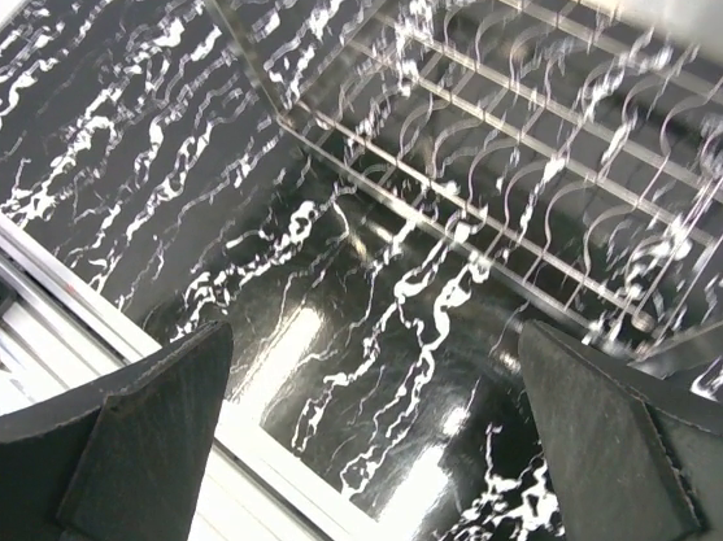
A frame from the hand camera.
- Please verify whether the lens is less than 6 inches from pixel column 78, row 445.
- yes
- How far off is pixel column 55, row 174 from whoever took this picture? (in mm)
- About 600 millimetres.
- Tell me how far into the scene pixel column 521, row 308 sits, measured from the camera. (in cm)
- That's 44.8 centimetres.
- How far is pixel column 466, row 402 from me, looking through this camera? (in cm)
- About 43.5 centimetres from the camera.
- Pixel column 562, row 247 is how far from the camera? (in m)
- 0.456 metres from the camera.
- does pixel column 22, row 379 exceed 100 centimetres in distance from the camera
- no
